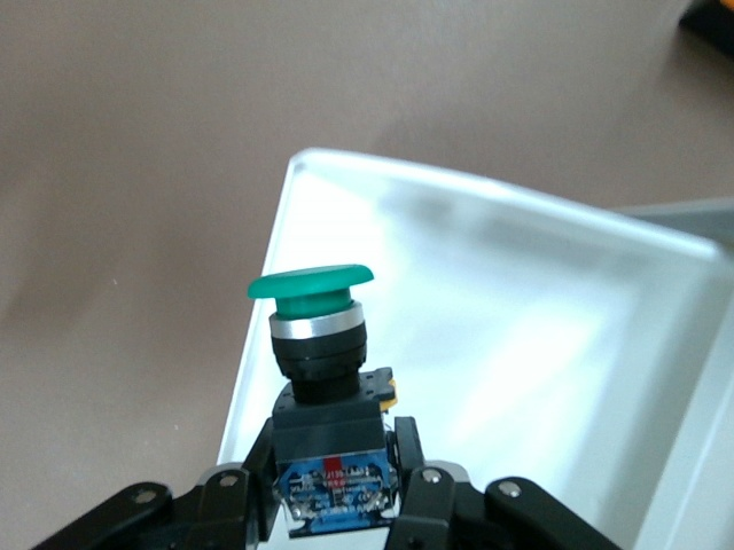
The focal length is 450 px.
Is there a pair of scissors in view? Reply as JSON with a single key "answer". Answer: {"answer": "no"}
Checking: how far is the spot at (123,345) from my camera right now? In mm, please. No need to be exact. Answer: approx. 302mm
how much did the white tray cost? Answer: I can't tell the tray's price from a photo.
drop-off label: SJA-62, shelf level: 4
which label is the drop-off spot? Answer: The drop-off label is SJA-62.
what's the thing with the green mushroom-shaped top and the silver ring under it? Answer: It's a push button switch.
